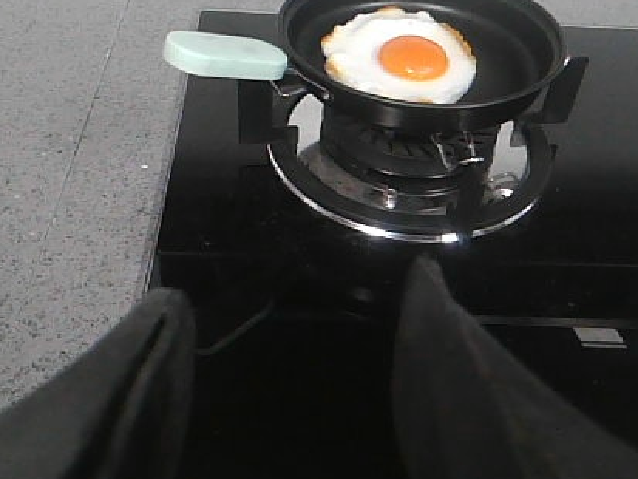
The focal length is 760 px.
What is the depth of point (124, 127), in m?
0.50
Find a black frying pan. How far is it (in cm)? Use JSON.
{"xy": [516, 42], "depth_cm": 46.0}
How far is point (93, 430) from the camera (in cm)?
7.8
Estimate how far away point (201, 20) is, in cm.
60.6
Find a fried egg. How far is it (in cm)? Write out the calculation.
Position in the image: (396, 54)
Opposite edges: (321, 40), (475, 66)
Apparent size = sqrt((475 - 321)**2 + (66 - 40)**2) = 156 px
Physical size ~ 9.1 cm
Depth = focal length * physical size / apparent size = 760 * 9.1 / 156 = 44.3 cm
